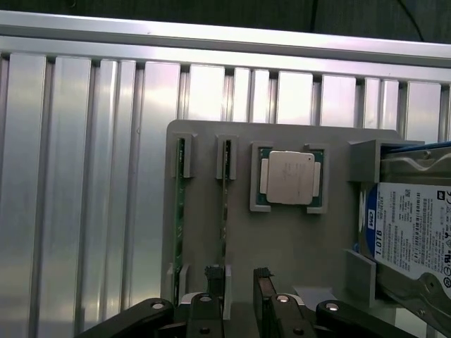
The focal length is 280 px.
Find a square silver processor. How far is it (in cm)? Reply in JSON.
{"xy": [290, 168], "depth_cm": 22.7}
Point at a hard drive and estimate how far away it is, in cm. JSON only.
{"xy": [404, 235], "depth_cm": 17.8}
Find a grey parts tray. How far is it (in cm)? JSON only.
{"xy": [299, 243], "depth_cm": 24.0}
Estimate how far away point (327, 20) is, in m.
1.121
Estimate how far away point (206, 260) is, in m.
0.237
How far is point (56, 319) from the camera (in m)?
0.242
